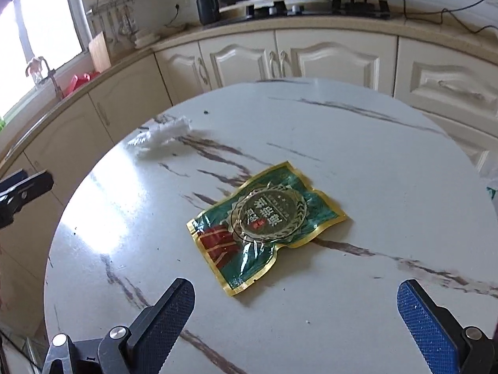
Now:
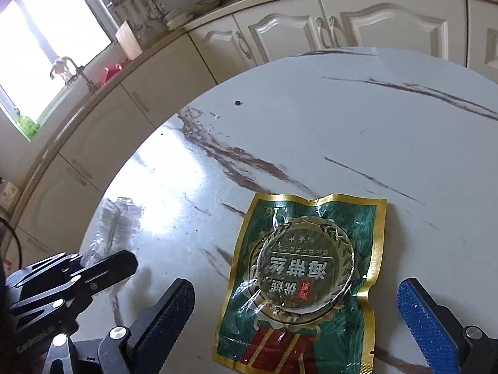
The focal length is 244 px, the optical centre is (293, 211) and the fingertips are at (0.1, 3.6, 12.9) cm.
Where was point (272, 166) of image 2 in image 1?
[232, 148]
